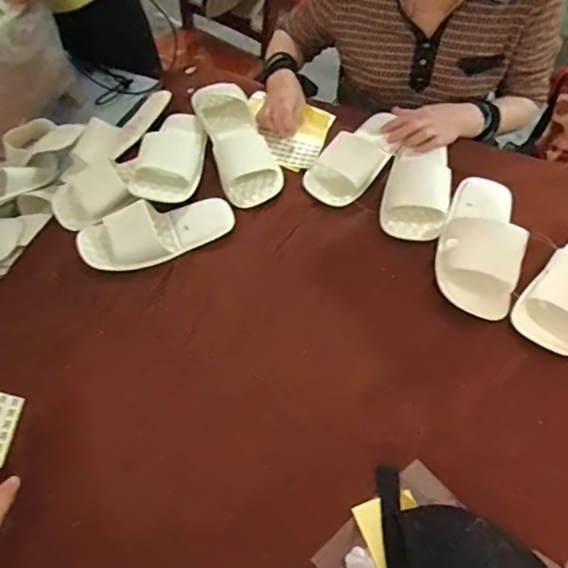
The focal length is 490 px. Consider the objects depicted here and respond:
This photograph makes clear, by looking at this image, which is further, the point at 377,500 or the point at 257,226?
the point at 257,226

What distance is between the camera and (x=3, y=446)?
0.530 metres

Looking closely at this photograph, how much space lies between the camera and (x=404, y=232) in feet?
2.578

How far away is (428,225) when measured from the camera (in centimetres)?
78.6

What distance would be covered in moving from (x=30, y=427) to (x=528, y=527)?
598mm

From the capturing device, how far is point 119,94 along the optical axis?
43.61 inches

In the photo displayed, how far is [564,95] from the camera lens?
1.236 meters

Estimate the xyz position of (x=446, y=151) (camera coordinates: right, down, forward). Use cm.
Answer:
(28.9, -23.6, 88.5)

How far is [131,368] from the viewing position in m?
0.638

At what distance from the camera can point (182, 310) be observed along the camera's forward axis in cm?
70.6

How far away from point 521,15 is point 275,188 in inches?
20.07

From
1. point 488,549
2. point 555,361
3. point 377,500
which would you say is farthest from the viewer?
point 555,361

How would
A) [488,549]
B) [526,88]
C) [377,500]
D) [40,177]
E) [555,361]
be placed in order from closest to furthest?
[488,549] < [377,500] < [555,361] < [40,177] < [526,88]

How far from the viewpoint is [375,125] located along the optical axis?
0.905 meters

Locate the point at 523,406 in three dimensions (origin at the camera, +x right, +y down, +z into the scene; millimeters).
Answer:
(315, 162, 642)

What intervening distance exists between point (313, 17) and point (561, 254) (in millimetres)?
666

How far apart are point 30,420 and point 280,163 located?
1.831 ft

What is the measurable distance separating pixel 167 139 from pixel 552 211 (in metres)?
0.653

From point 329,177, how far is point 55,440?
21.97 inches

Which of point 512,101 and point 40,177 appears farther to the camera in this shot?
point 512,101

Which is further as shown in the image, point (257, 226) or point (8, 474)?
point (257, 226)

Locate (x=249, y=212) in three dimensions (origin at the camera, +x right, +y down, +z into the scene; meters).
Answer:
(-0.058, -0.117, 0.802)

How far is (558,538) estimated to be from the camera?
563 millimetres
